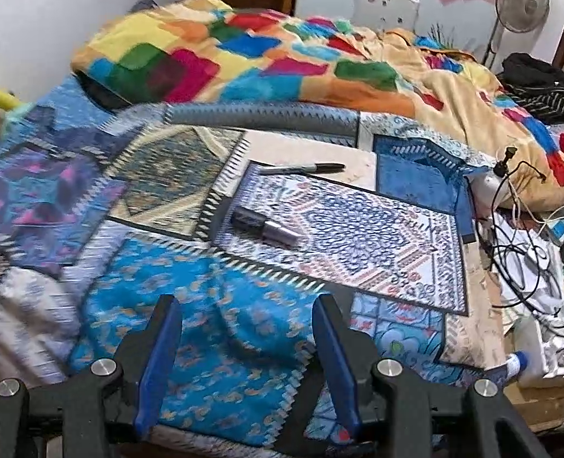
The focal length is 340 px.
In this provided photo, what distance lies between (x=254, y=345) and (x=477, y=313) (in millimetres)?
270

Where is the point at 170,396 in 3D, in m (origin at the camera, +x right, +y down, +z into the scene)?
(-0.114, 0.180, 0.311)

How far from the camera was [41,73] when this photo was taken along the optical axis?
1.076 metres

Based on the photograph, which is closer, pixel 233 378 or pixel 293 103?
pixel 233 378

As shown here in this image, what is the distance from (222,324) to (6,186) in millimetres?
362

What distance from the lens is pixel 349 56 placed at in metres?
0.812

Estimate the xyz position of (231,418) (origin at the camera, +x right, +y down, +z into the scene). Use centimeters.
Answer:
(-5.0, 20.7, 32.2)

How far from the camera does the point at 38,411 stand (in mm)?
57

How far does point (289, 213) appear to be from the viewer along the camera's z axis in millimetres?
423

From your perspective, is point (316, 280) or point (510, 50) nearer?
point (316, 280)

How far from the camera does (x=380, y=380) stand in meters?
0.076

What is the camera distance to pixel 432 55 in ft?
3.587

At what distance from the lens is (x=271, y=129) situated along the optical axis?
2.036 ft

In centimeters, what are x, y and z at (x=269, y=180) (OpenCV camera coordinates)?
(-1.7, -6.6, 45.8)

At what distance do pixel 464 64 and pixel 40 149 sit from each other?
53.72 inches

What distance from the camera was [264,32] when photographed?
84.2 centimetres

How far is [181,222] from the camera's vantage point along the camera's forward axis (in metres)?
0.393

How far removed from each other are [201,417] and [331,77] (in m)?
0.600

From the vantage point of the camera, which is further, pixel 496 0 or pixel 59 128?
pixel 496 0

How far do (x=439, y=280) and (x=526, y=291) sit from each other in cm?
27.6

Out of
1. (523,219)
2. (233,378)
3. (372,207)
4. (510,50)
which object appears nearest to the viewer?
(233,378)

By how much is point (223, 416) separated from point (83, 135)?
484mm

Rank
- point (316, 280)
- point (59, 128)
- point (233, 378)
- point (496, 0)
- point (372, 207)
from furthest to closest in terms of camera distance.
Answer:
point (496, 0)
point (59, 128)
point (372, 207)
point (316, 280)
point (233, 378)
